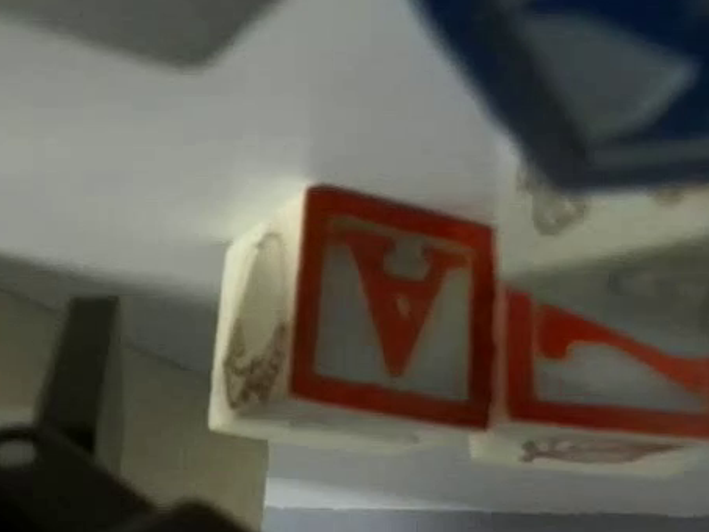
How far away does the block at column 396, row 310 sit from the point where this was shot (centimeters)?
That's 15.2 cm.
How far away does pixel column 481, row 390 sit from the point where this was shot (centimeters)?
That's 15.2 cm.
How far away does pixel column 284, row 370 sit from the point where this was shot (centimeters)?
That's 14.7 cm.
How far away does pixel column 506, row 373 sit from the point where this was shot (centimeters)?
That's 15.0 cm.
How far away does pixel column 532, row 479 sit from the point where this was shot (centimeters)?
That's 37.0 cm.
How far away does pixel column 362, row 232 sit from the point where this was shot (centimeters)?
That's 15.5 cm.
